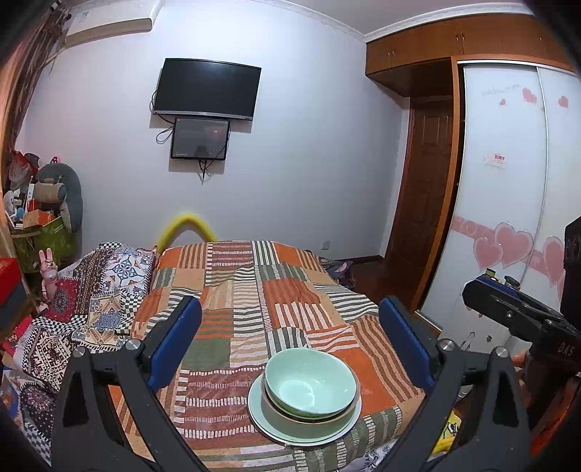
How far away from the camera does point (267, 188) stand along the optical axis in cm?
173.4

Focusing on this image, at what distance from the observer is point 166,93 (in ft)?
3.633

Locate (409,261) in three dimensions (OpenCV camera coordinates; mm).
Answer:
(1258, 282, 2137)

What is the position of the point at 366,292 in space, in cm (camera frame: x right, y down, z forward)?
(67.9, 52.1, 189.3)

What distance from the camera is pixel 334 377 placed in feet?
1.045

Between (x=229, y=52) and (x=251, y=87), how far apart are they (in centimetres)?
38.0

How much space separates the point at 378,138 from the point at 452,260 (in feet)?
4.798

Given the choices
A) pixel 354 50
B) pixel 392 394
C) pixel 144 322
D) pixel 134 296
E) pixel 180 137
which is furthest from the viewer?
pixel 354 50

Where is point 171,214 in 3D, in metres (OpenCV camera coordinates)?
(-0.882, -0.150, 1.471)

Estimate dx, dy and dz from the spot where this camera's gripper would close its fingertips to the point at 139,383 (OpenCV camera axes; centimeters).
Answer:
(-5.2, 1.6, -8.1)

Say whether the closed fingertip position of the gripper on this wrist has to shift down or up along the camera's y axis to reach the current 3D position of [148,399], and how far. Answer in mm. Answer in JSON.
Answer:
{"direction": "down", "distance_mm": 18}

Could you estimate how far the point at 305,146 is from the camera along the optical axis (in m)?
1.756

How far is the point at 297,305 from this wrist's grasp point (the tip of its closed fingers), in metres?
0.499

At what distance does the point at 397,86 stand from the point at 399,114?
365mm

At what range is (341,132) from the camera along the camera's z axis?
1.849 metres

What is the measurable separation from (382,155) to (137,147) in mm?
2278

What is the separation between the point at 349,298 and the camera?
67.6 cm

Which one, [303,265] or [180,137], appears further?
[180,137]

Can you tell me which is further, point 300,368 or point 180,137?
point 180,137

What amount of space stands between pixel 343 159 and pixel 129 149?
1.803 m

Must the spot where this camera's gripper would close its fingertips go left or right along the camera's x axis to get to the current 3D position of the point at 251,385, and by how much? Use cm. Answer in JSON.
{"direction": "left", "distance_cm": 7.6}

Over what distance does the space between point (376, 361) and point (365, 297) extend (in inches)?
11.08

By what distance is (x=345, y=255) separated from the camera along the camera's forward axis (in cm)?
235.6

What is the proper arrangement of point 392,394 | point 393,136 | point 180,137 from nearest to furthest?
point 392,394
point 180,137
point 393,136

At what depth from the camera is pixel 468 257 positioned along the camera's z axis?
1.080 m

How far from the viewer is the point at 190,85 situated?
1.160 metres

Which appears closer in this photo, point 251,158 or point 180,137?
point 180,137
